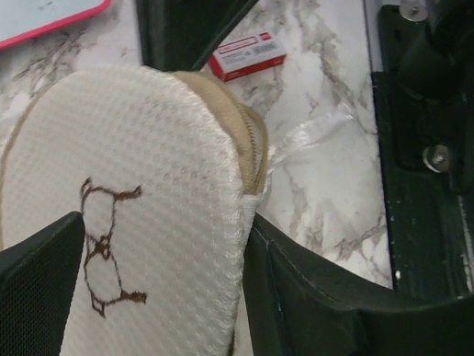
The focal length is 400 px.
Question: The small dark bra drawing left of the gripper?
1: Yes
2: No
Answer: 1

